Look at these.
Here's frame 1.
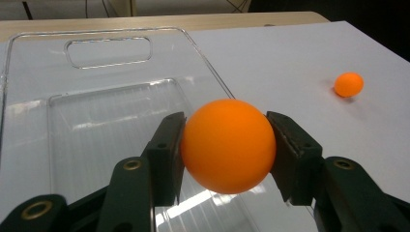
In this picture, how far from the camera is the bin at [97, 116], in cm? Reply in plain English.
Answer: The camera is 23.7 cm from the bin at [97, 116].
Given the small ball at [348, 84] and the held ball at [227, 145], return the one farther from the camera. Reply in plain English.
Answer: The small ball is the farther one.
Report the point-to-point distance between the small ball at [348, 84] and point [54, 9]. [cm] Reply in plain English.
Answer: Best guess: 159.9 cm.
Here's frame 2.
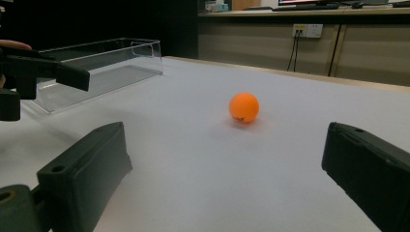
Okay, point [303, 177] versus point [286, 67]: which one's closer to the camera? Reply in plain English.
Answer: Point [303, 177].
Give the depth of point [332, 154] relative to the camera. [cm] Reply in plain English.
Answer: I'd say 7.9 cm.
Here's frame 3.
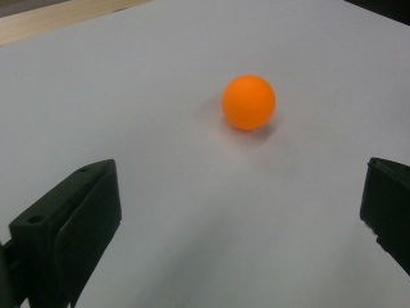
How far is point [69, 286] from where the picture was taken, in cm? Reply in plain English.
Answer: I'd say 6.5 cm.
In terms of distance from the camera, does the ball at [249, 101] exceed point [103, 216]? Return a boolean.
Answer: True
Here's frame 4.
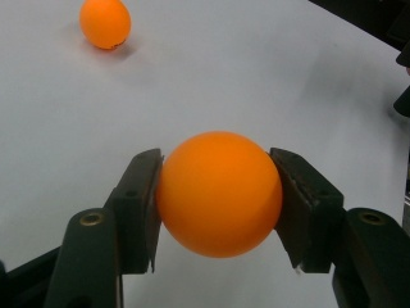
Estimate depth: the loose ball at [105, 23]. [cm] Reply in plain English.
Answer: 20.5 cm, roughly.
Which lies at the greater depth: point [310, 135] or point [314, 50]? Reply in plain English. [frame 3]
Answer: Point [314, 50], it's more distant.
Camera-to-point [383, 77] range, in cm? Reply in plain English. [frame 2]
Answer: That's 124.8 cm.
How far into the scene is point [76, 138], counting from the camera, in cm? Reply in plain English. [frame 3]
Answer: I'd estimate 20.2 cm.
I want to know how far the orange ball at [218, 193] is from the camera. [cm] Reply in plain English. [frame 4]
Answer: 6.8 cm from the camera.
